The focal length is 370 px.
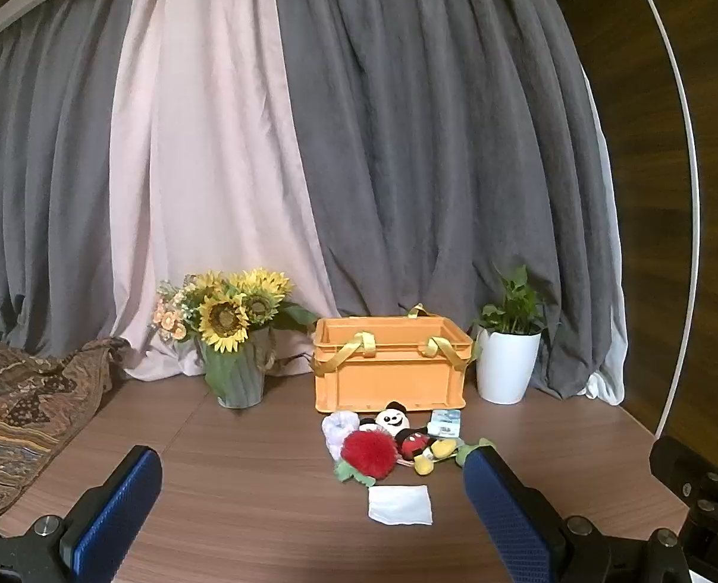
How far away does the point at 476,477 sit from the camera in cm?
9.9

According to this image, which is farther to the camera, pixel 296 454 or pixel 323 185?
pixel 323 185

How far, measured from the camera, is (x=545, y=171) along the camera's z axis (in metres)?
0.681

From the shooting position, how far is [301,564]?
0.307m

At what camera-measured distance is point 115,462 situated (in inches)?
17.60

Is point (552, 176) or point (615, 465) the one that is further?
point (552, 176)

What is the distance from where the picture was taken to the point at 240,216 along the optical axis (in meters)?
0.750

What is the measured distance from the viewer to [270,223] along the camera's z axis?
0.742 m

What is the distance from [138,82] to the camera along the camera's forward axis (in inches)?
25.40

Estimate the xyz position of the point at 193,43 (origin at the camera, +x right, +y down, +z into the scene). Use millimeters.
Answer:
(-342, -585, 629)

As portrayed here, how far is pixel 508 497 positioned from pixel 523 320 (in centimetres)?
65.5

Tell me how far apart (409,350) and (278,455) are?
0.284 meters

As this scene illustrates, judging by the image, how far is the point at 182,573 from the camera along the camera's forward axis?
268 mm

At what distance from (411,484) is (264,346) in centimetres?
37.0

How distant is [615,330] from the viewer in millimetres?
665

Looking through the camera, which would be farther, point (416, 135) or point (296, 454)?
point (416, 135)

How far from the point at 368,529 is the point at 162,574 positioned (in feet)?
0.817

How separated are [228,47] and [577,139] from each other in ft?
2.505

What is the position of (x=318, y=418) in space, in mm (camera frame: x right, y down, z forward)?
(-72, 231, 635)

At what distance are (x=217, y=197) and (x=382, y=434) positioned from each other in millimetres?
575

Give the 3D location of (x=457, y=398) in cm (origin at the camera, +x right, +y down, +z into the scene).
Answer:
(19.2, 19.8, 65.8)
